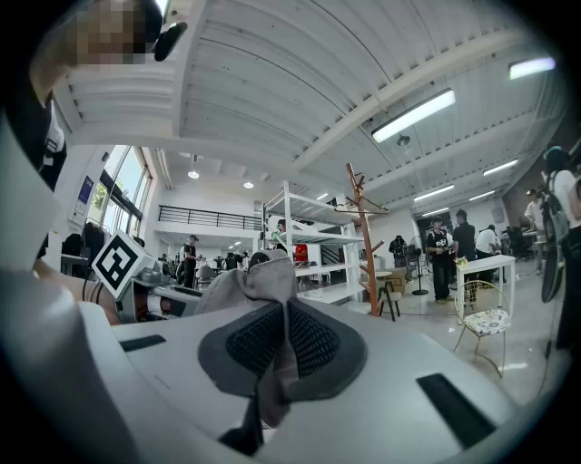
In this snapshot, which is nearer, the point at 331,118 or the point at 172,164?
the point at 331,118

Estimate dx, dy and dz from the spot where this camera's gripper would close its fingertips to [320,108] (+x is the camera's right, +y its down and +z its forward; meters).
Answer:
(0.396, -1.620, 1.287)

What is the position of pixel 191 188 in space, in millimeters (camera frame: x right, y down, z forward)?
(-5551, -2349, 6495)

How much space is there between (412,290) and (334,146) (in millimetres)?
4110

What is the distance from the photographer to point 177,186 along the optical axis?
6.154 m

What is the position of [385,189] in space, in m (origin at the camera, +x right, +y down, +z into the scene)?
(2.841, -1.207, 3.545)

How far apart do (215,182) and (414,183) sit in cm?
826.1

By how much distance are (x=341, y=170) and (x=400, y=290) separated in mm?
3092

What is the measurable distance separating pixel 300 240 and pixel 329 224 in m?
1.174

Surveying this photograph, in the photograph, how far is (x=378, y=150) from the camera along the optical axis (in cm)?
209.5

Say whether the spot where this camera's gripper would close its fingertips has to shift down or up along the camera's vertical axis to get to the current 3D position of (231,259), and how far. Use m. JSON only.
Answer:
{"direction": "down", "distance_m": 0.793}

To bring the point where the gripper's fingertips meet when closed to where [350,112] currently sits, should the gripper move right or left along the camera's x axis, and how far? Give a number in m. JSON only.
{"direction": "right", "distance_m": 0.801}

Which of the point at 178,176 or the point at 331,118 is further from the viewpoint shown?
the point at 178,176

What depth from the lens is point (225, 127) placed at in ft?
5.094

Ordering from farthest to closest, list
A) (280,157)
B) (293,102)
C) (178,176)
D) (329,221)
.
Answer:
(178,176) > (329,221) > (280,157) > (293,102)

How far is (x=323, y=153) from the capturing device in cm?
226.0

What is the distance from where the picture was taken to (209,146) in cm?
159.4

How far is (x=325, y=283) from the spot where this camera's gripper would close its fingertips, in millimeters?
4955

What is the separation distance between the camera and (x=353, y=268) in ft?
8.926

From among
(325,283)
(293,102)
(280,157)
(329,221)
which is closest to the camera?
(293,102)

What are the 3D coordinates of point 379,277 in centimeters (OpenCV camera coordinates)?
(183.9, 98.7, 244.7)

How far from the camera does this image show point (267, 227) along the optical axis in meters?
1.864

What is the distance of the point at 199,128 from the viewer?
4.769ft

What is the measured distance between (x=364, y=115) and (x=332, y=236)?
1.627m

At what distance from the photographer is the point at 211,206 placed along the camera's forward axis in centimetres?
684.0

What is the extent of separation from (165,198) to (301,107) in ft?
26.438

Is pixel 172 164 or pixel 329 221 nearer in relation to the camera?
pixel 329 221
